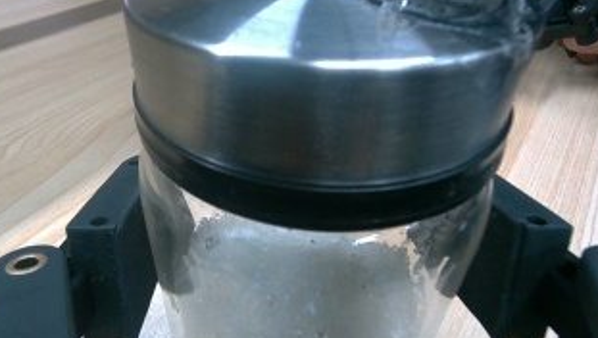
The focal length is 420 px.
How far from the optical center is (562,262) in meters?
0.077

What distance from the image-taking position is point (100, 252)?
0.067 metres

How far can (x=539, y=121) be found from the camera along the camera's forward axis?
0.246 meters

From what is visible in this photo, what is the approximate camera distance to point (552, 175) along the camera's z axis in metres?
0.210
